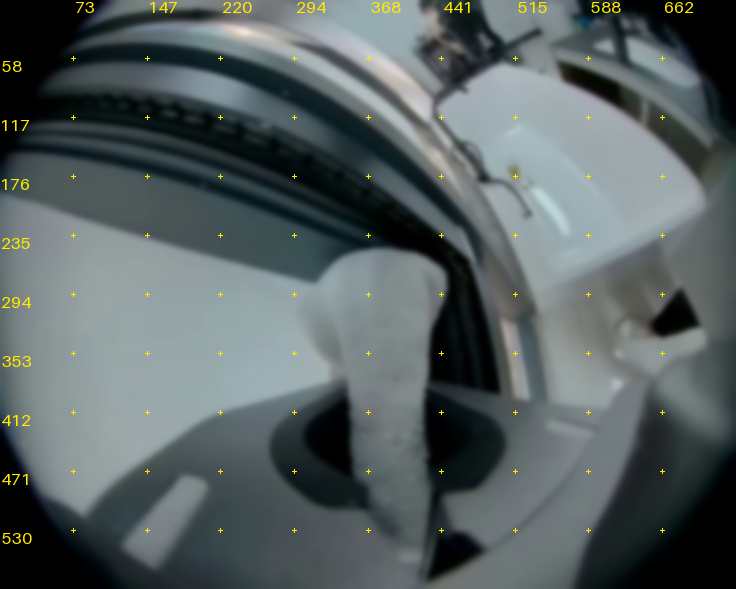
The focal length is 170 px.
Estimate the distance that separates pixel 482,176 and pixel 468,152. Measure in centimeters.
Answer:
11.9 centimeters
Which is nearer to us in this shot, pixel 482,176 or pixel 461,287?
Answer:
pixel 461,287
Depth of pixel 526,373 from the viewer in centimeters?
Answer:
51.0 centimeters
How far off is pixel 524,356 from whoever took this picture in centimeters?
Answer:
53.6 centimeters
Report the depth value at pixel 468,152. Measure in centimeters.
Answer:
50.0 centimeters
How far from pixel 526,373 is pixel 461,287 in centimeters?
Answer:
72.6 centimeters
